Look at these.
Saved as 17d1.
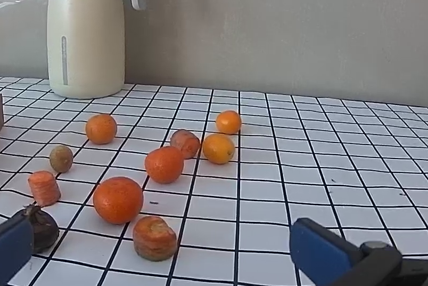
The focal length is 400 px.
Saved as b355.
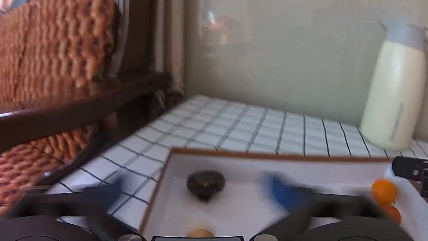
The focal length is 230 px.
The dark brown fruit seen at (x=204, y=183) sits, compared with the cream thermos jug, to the left in the photo.
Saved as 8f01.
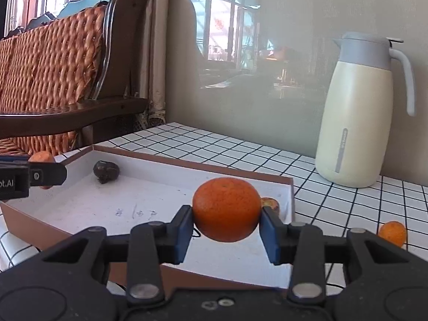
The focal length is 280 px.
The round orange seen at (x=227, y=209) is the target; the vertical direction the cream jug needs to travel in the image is down.
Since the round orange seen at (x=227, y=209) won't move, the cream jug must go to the left in the image to meet it.
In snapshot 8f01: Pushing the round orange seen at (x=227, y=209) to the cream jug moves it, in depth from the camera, farther
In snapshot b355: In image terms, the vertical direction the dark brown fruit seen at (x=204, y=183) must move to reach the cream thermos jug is up.
